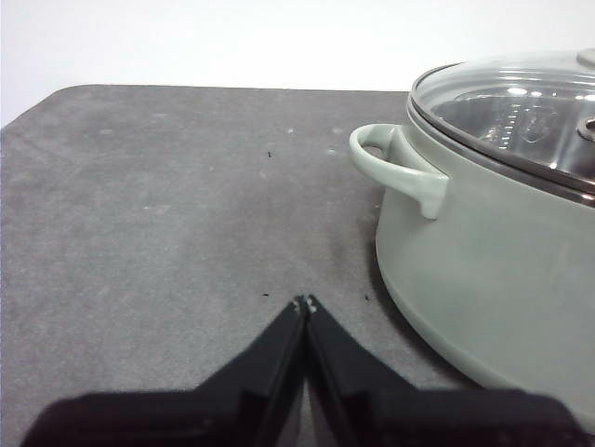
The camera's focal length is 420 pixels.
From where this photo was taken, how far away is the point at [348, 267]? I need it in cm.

It's about 33.7 cm away.

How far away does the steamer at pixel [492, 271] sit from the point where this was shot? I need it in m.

Maybe 0.200 m.

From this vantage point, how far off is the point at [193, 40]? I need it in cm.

Estimated at 70.1 cm.

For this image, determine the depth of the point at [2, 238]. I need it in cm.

35.2 cm from the camera.

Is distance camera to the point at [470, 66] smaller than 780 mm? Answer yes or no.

yes

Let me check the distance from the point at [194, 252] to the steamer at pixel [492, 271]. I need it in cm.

Looks like 23.0 cm.

